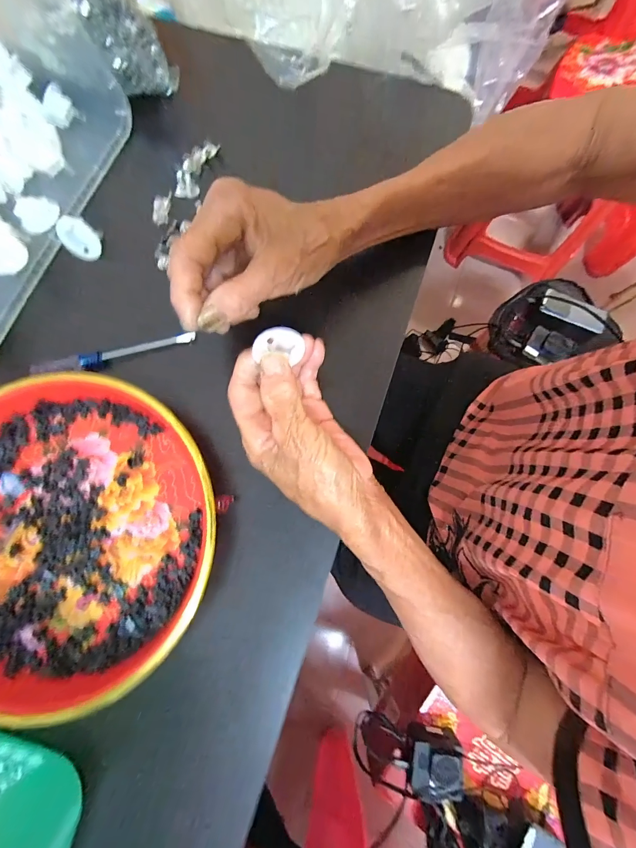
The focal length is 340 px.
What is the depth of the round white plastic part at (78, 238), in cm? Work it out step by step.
Edge pixels: (58, 219), (100, 257)
True size across the view ~ 4.8 cm
Apparent size = sqrt((100 - 58)**2 + (257 - 219)**2) = 57 px
Distance = focal length * true size / apparent size = 340 * 4.8 / 57 = 28.6 cm
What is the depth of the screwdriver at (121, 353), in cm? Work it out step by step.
Edge pixels: (30, 374), (194, 340)
True size across the view ~ 13.6 cm
Apparent size = sqrt((194 - 30)**2 + (374 - 340)**2) = 167 px
Distance = focal length * true size / apparent size = 340 * 13.6 / 167 = 27.7 cm
